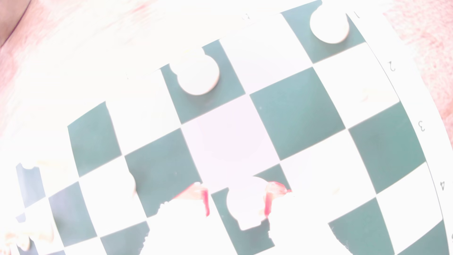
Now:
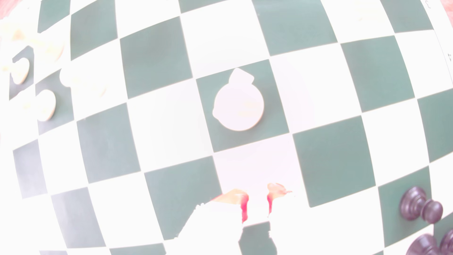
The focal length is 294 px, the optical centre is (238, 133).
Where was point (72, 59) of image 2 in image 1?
[65, 246]
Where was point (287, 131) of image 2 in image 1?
out of view
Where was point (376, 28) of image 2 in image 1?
[354, 198]
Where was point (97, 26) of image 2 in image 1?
[76, 219]
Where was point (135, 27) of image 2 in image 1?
[110, 228]
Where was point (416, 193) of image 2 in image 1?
out of view
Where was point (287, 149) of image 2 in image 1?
out of view
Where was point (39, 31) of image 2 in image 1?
[25, 204]
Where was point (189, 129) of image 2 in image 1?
out of view
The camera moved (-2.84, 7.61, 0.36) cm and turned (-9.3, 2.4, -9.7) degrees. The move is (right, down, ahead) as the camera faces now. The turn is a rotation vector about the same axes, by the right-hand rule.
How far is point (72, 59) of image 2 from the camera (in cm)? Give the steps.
In image 1: (65, 246)
Lens distortion: too large to triangulate
Depth by eye ~ 14.5 cm
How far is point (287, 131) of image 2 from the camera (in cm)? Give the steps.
In image 1: out of view, so can't triangulate
Depth by eye ~ 13.4 cm
